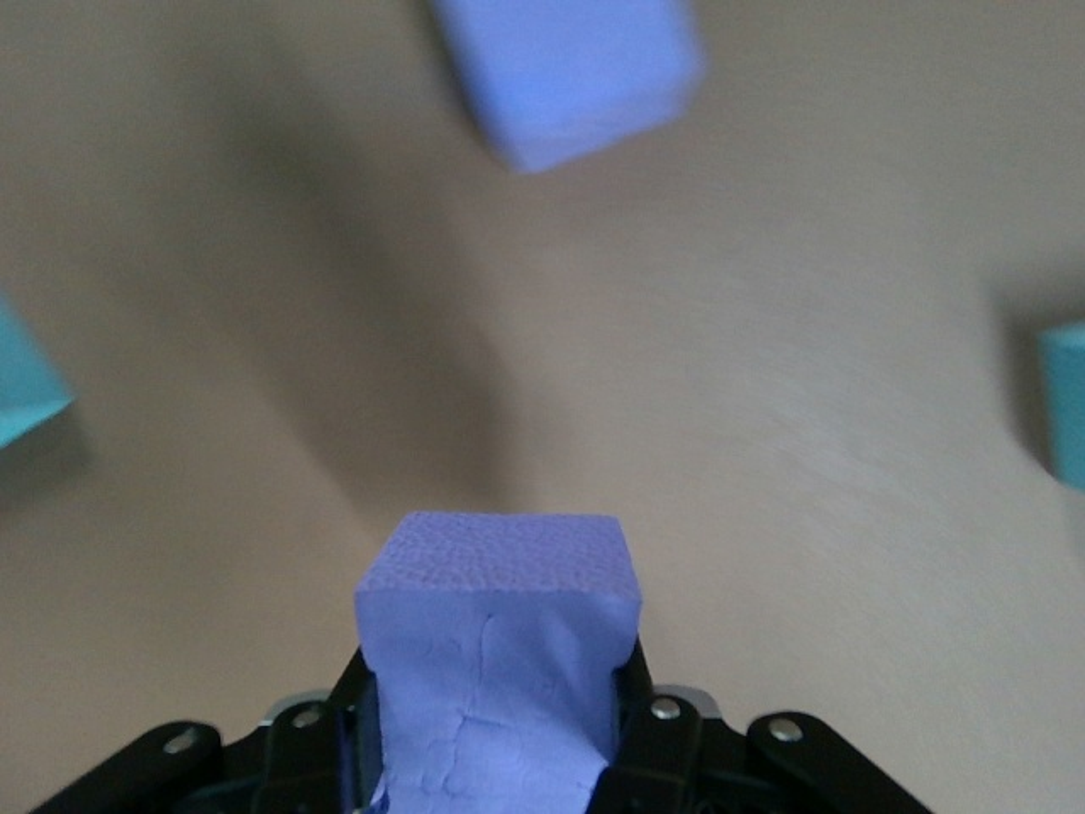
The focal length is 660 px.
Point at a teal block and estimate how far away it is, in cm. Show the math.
Position in the image: (1060, 343)
Opposite edges: (1062, 326), (1062, 480)
Size in the image = 480 - 326 = 154 px
Real size: about 6.0 cm
Depth = focal length * real size / size in the image = 660 * 6.0 / 154 = 25.7 cm
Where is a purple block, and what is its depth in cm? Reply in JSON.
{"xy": [499, 618], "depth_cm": 13.5}
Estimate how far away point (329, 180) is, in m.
0.249
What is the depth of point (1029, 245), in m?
0.238
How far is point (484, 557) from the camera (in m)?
0.151
